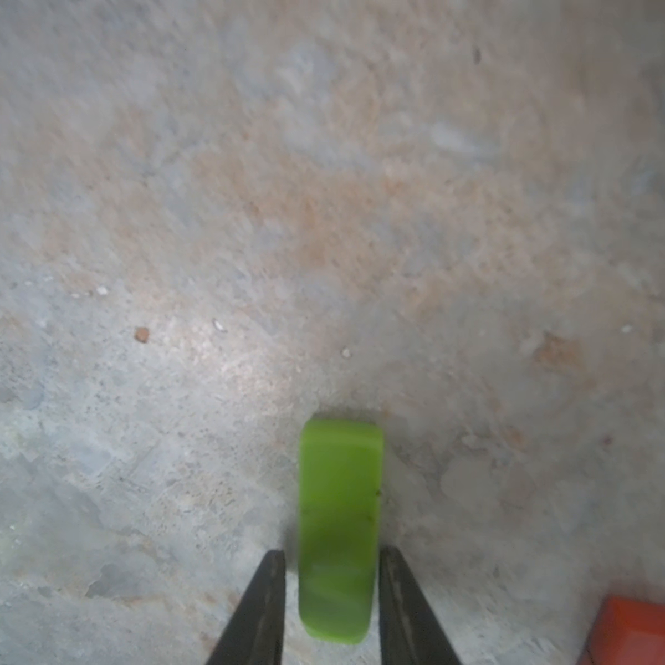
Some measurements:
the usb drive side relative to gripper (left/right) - right
